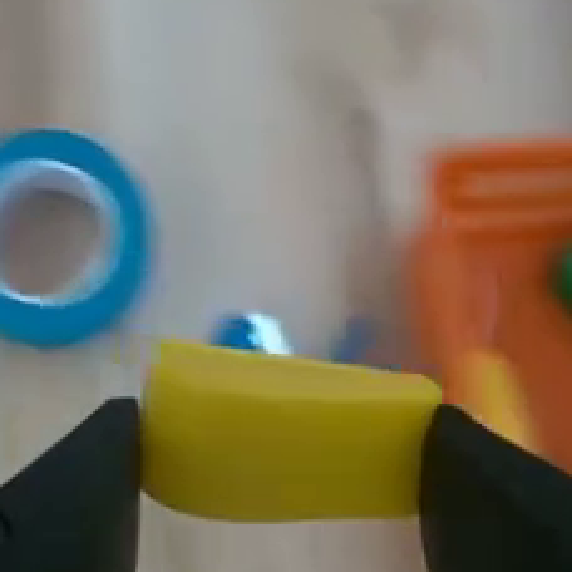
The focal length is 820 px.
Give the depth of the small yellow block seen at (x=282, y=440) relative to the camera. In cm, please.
9.5 cm.
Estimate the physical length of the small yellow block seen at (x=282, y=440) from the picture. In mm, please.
34 mm.
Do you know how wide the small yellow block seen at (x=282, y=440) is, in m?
0.019 m.
